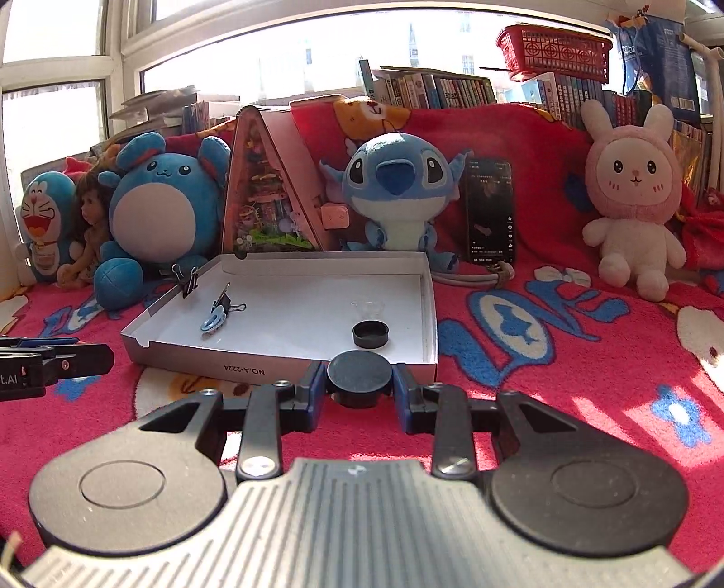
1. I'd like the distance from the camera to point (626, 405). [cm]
19.8 centimetres
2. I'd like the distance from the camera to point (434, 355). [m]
0.241 metres
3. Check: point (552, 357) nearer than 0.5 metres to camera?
yes
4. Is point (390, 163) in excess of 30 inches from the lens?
no
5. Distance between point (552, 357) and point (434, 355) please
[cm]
12.6 centimetres
